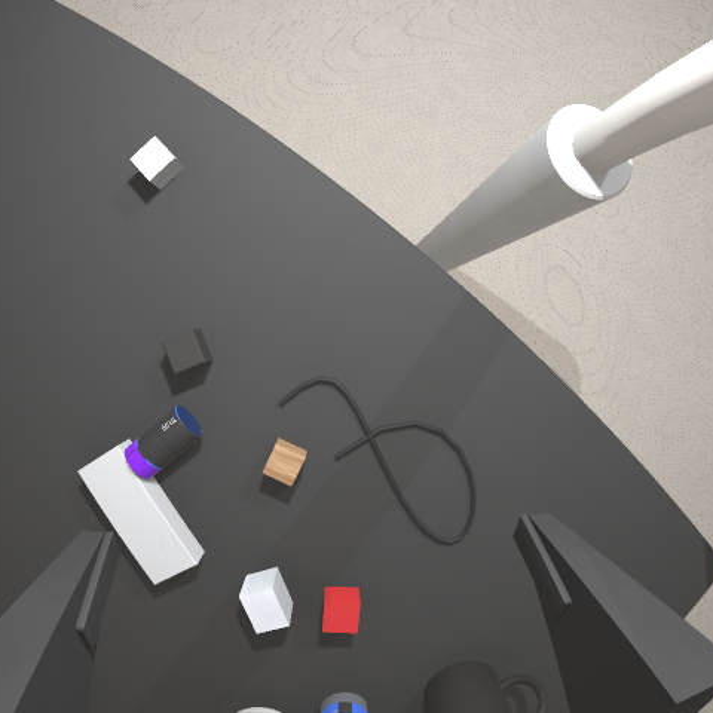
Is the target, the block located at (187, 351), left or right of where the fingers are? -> left
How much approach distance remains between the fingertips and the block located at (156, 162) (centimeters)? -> roughly 32.5 cm
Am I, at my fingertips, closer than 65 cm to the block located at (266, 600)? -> yes
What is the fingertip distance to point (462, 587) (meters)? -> roughly 0.364 m
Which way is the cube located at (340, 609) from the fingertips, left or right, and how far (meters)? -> right by 0.041 m
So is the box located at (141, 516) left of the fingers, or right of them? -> left
